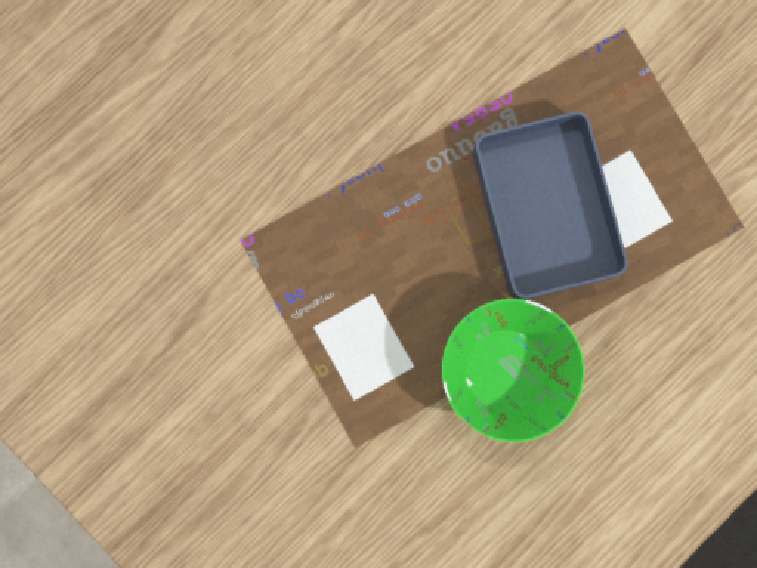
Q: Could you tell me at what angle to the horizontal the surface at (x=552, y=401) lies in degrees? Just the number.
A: 64
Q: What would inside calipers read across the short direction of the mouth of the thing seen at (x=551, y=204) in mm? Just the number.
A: 108
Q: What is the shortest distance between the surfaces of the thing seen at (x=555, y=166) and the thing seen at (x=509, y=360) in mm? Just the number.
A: 14
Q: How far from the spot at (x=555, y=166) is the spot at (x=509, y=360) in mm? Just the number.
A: 197
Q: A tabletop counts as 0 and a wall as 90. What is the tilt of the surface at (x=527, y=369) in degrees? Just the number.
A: 0
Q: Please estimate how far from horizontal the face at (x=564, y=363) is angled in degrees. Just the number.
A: 64
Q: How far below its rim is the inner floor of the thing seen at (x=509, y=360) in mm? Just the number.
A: 51
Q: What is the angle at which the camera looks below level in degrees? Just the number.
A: 85
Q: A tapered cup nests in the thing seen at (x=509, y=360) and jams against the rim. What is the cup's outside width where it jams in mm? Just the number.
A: 128
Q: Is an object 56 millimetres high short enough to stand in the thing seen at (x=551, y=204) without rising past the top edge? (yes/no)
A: No.
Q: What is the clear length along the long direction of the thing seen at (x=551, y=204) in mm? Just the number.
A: 158
